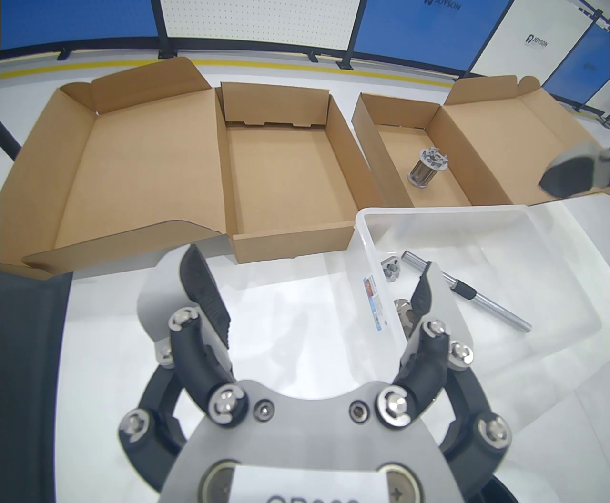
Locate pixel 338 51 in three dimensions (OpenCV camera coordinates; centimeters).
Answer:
(28.8, -153.8, 165.8)

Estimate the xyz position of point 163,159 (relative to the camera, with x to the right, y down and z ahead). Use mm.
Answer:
(-188, -128, 305)

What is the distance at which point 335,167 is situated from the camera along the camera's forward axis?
0.424 metres

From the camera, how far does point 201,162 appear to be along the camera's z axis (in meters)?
0.302

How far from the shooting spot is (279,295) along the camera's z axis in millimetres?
298

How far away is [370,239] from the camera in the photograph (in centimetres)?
24.9

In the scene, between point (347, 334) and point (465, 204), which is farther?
point (465, 204)

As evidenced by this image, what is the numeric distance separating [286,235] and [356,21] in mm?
2089

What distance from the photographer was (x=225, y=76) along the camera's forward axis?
1.333 meters

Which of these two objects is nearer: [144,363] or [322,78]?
[144,363]

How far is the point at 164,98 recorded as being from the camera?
1.215 ft

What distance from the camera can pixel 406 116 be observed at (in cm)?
52.1

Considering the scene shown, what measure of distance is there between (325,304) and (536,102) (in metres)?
0.697

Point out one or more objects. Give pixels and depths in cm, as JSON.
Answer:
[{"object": "table", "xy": [119, 333], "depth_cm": 25.2}]

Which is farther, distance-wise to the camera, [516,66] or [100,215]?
[516,66]

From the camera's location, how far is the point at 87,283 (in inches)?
10.73

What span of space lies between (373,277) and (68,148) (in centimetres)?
45.8

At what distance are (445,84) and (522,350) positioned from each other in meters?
2.530
